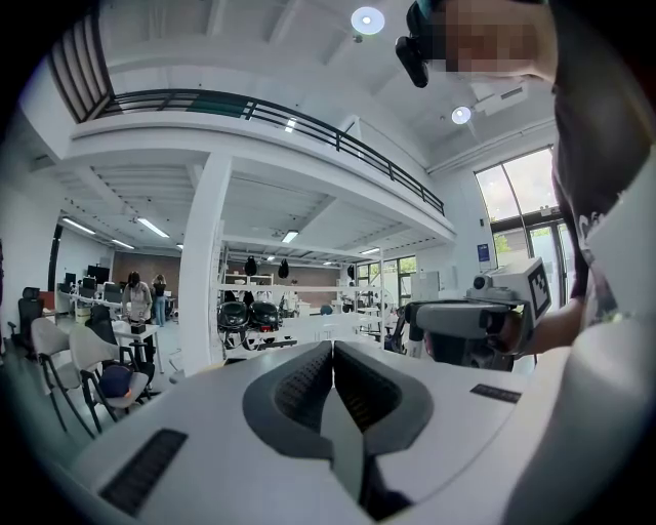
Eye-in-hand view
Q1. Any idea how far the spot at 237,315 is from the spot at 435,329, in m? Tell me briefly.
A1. approx 1.48 meters

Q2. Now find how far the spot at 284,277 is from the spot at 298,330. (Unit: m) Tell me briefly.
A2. Straight line: 0.79 meters.

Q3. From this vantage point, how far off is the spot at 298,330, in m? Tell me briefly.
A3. The camera is 1.43 meters from the spot at 298,330.

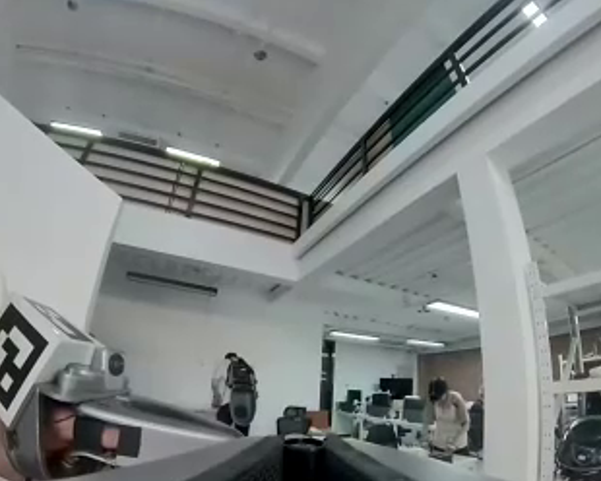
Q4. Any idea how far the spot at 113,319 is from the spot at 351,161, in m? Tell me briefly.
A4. approx 3.72 meters

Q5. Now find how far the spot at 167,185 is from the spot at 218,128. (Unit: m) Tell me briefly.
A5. Straight line: 3.25 meters.

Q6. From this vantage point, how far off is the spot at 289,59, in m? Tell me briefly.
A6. The camera is 4.81 meters from the spot at 289,59.

